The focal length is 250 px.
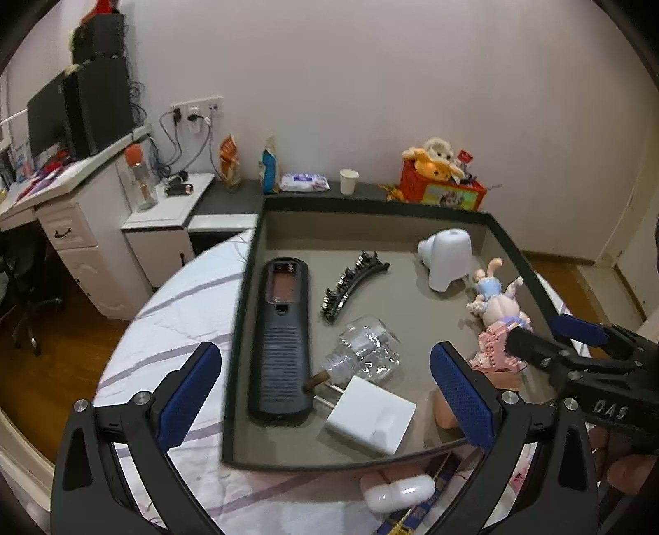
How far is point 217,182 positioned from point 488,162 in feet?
4.260

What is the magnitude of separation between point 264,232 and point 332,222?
0.236 feet

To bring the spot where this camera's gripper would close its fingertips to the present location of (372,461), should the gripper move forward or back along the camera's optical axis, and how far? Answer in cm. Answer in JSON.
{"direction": "back", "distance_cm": 3.5}

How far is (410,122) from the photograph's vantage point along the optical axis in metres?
0.888

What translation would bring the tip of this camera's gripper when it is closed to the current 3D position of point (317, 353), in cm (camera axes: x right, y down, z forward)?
(-0.4, 3.0, 6.1)

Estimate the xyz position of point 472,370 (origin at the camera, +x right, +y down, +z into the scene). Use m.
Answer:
(0.057, 0.038, 0.080)

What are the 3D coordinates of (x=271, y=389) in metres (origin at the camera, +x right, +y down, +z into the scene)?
(-0.035, 0.081, 0.156)

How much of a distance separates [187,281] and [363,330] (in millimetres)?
180

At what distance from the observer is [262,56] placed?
26.62 inches

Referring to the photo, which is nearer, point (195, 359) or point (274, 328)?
point (195, 359)

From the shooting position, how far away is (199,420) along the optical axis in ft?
0.471

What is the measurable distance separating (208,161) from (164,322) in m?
1.001

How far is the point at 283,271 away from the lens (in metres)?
0.230

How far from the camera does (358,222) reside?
268 millimetres

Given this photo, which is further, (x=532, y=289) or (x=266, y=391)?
(x=532, y=289)

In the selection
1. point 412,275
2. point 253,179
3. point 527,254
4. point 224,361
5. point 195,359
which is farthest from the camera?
point 527,254

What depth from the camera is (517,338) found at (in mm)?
118

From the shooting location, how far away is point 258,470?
0.093m

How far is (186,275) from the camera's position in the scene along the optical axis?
0.784 ft

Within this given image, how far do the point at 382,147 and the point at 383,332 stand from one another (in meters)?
1.003

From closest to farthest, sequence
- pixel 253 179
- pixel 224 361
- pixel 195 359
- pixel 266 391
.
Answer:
pixel 195 359 < pixel 266 391 < pixel 224 361 < pixel 253 179

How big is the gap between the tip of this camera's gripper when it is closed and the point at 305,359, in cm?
5.6

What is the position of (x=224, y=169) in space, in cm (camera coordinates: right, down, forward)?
(-39.6, -40.5, 90.2)

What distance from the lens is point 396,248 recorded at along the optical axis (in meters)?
0.283

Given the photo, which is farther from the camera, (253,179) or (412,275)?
(253,179)

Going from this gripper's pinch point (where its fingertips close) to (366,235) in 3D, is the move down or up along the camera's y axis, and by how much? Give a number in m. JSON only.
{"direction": "up", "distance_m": 0.074}

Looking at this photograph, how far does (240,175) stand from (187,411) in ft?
3.649
